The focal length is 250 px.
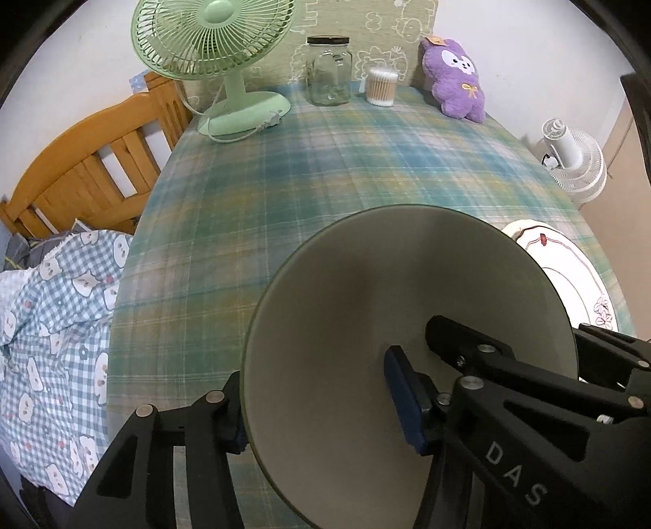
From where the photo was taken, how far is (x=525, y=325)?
0.09 m

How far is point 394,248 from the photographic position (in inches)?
4.01

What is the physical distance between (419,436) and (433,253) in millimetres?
74

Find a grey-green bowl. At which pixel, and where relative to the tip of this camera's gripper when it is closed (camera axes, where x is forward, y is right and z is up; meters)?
(366, 309), offset (-0.020, 0.017, 0.024)

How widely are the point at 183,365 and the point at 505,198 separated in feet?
1.31

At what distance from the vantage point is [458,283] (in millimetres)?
106

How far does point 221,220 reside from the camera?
227mm

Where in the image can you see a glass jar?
(328,71)

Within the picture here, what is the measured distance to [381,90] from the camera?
1.144 ft

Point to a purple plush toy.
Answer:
(455, 77)

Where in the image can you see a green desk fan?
(215, 53)

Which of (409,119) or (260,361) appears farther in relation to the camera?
(409,119)

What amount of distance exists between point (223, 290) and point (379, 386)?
14.2 centimetres

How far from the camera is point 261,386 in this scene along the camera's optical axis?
7.0 cm

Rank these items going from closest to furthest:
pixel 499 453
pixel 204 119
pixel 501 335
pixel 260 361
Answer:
pixel 499 453 < pixel 260 361 < pixel 501 335 < pixel 204 119

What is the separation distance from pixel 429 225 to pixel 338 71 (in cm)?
38.5

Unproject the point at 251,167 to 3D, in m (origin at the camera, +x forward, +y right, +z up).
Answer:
(0.270, -0.093, 0.141)

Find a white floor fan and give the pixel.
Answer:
(574, 162)

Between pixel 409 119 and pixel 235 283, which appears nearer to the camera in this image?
pixel 235 283

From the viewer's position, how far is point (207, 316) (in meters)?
0.18

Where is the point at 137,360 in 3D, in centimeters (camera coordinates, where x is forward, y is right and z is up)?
(15.7, -16.0, -6.4)

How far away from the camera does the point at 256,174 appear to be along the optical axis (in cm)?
26.2
